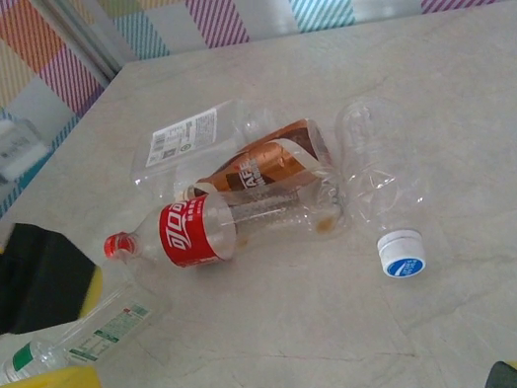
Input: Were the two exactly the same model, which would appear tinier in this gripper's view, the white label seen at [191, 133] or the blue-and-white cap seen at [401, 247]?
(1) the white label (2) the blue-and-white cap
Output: (1)
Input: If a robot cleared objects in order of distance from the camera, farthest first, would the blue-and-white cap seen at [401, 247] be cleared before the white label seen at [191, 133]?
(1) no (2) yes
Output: (1)
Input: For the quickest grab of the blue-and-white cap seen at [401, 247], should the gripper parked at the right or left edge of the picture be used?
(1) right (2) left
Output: (1)
